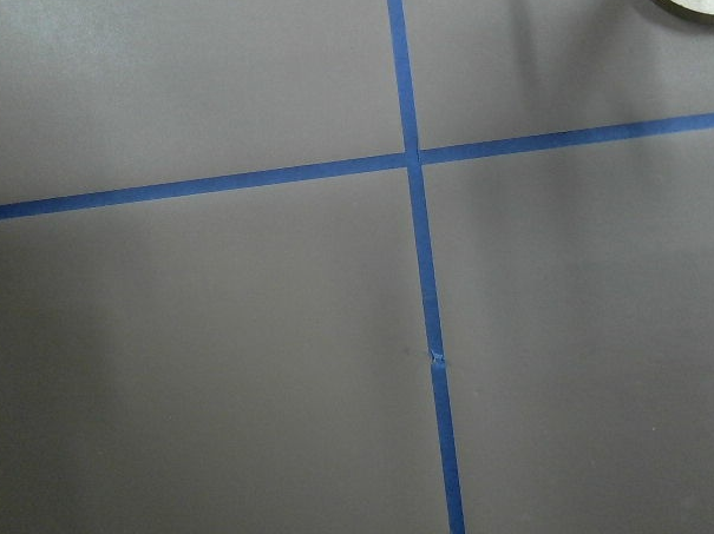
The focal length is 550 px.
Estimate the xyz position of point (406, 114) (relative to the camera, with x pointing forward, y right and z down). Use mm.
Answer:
(362, 33, -100)

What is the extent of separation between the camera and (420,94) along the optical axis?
0.362 metres

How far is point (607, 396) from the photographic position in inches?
13.92

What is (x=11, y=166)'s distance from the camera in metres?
0.379

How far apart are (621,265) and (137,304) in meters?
0.321

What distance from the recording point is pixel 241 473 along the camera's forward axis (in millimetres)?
368

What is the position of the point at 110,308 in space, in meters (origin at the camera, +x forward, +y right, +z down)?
(0.374, -0.168, 0.028)

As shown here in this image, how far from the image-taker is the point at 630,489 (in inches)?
13.87

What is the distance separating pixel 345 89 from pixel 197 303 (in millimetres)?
174

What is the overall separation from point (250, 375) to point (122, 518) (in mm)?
133

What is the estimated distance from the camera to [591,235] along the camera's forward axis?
0.354m

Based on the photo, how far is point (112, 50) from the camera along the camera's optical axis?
1.229 ft

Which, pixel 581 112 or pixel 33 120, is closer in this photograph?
pixel 581 112

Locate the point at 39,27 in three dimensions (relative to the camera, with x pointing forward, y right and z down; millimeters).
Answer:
(378, -218, -164)

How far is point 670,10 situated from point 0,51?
1.471ft

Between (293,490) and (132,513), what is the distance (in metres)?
0.112

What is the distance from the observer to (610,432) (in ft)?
1.159

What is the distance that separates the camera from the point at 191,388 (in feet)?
1.215

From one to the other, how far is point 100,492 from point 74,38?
311 millimetres
